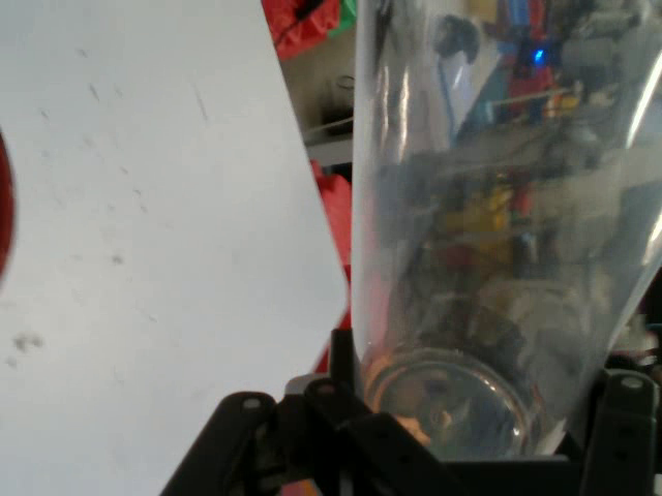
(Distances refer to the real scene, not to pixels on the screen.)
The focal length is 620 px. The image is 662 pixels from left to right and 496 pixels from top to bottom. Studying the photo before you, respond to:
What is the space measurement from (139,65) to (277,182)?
207 millimetres

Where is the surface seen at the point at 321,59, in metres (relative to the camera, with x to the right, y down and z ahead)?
(-0.033, -0.690, 2.276)

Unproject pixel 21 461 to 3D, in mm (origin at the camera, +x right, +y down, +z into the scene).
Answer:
(-172, 118, 350)

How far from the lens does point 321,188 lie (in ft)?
2.770

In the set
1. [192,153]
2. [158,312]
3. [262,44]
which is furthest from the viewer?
[262,44]

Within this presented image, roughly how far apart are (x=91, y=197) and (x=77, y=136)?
40 mm

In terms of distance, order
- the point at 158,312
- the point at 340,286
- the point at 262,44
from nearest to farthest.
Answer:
the point at 158,312, the point at 262,44, the point at 340,286

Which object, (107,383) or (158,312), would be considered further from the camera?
(158,312)

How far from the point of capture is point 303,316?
66.5 cm

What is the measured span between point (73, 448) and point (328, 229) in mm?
417

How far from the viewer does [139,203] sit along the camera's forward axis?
458 millimetres

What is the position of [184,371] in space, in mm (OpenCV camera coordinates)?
(-112, 94, 483)

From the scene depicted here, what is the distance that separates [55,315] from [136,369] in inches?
3.03

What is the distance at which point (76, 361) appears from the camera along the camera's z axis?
392mm

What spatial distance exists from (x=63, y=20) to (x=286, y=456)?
376mm

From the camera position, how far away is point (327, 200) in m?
0.841

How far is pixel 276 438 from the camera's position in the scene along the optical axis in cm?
13.4

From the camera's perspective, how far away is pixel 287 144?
2.211 feet

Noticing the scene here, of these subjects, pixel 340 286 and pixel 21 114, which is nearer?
pixel 21 114

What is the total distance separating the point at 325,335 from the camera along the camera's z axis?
0.704 metres

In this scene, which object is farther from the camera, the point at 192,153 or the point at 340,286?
the point at 340,286

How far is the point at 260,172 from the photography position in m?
0.616
